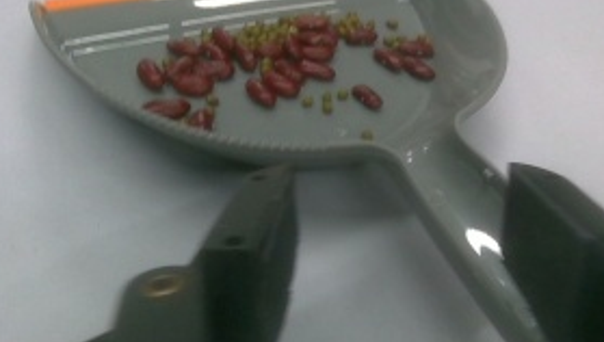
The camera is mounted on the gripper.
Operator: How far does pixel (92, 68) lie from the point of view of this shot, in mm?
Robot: 195
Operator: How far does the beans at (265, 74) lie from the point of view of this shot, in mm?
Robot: 197
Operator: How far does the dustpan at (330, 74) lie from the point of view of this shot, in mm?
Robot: 199
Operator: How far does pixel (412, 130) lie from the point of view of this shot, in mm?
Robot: 178
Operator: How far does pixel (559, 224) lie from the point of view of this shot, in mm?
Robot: 74
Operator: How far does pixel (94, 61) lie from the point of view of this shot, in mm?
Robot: 197
